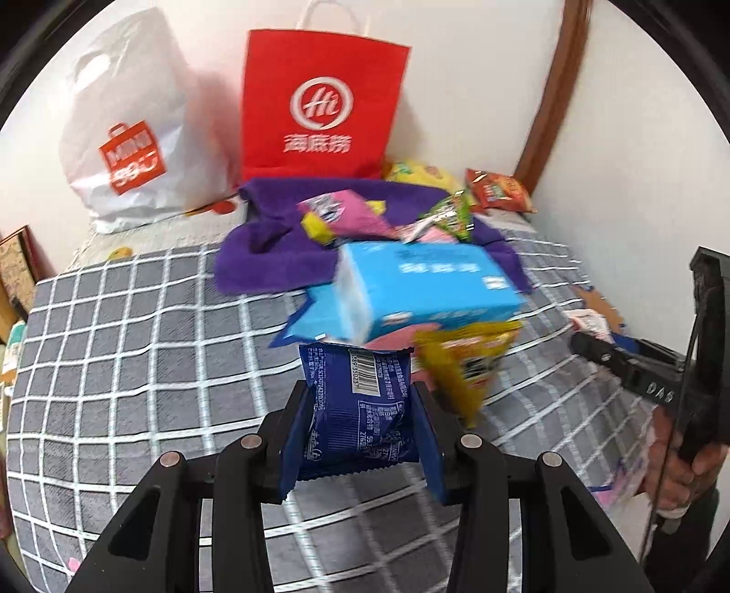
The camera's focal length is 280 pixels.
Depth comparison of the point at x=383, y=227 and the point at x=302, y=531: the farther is the point at x=383, y=227.
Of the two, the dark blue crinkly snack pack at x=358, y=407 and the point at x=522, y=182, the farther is the point at x=522, y=182.
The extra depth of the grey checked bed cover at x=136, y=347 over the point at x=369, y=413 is 8.4 cm.
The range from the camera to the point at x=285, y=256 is 23.8 cm.
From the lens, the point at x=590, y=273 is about 50.3 cm away.
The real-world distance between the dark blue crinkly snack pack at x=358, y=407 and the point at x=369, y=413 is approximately 0.5 cm.
